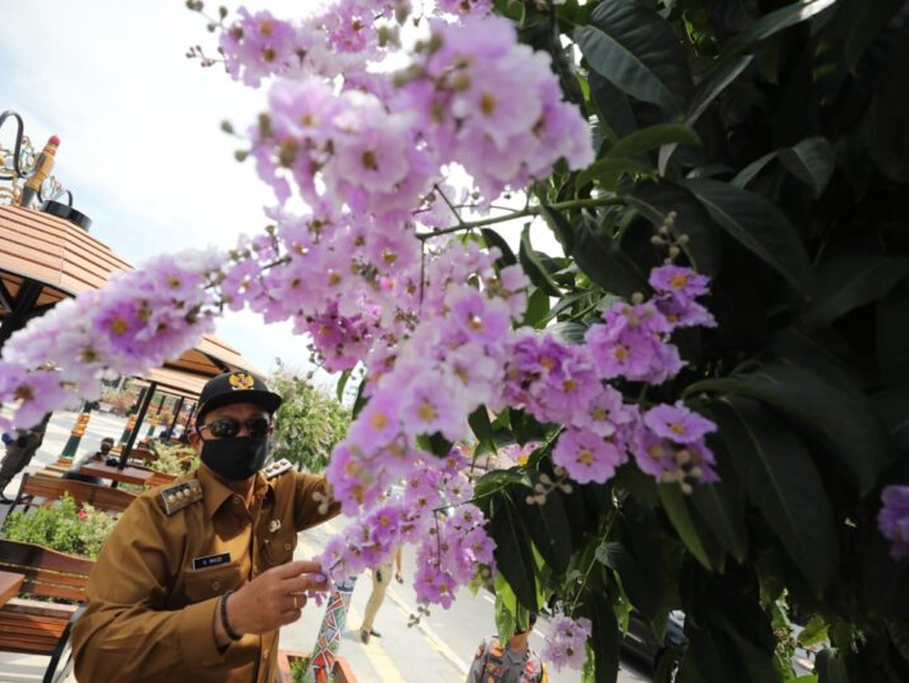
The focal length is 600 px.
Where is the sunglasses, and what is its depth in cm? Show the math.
Location: (236, 427)
Edges: (197, 428), (268, 427)
Size in pixels = sqrt((268 - 197)**2 + (428 - 427)**2) = 71 px
Actual size ~ 15.1 cm
Depth = focal length * actual size / size in pixels = 600 * 15.1 / 71 = 127.6 cm
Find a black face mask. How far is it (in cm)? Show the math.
Location: (236, 456)
Edges: (201, 458), (268, 454)
Size in pixels = sqrt((268 - 201)**2 + (458 - 454)**2) = 67 px
Actual size ~ 14.2 cm
Depth = focal length * actual size / size in pixels = 600 * 14.2 / 67 = 127.2 cm
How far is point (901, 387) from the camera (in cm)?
52.4
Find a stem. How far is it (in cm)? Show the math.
Location: (522, 215)
Edges: (415, 236), (622, 200)
Size in pixels = sqrt((622 - 415)**2 + (236 - 200)**2) = 210 px
Actual size ~ 20.7 cm
Depth = focal length * actual size / size in pixels = 600 * 20.7 / 210 = 59.1 cm
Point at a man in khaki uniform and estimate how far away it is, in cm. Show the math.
Location: (206, 556)
Edges: (142, 679), (278, 397)
Size in pixels = sqrt((278 - 142)**2 + (679 - 397)**2) = 313 px
Actual size ~ 58.6 cm
Depth = focal length * actual size / size in pixels = 600 * 58.6 / 313 = 112.3 cm
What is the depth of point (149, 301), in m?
0.510
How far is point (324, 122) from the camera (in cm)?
44.6
